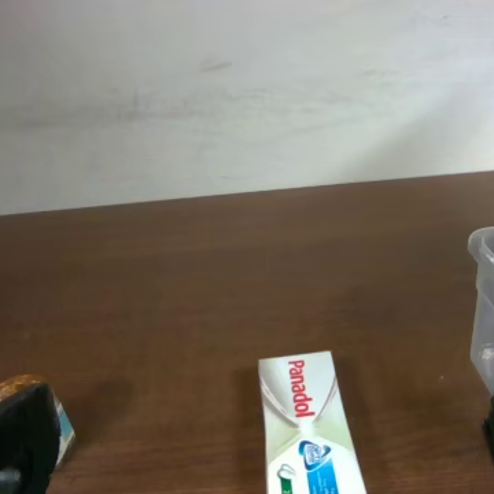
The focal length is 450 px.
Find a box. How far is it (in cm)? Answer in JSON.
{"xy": [310, 450], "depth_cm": 23.9}
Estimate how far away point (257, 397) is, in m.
0.31
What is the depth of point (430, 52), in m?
0.54
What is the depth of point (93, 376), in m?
0.34
